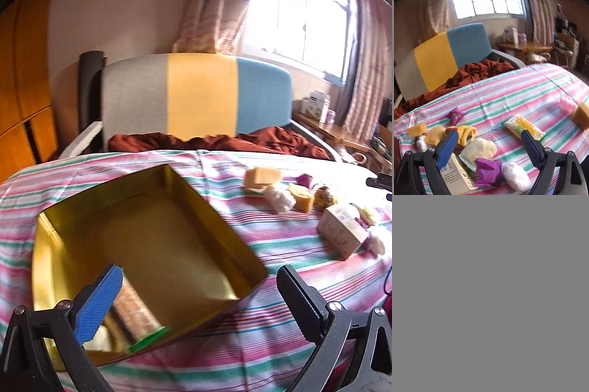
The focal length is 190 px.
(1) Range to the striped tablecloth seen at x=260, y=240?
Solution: 10.9 inches
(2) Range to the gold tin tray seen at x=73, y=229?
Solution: 11.1 inches
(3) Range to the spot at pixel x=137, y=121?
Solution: 35.9 inches
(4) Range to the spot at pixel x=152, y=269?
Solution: 9.3 inches
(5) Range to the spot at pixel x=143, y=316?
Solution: 6.4 inches
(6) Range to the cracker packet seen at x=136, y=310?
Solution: 6.6 inches
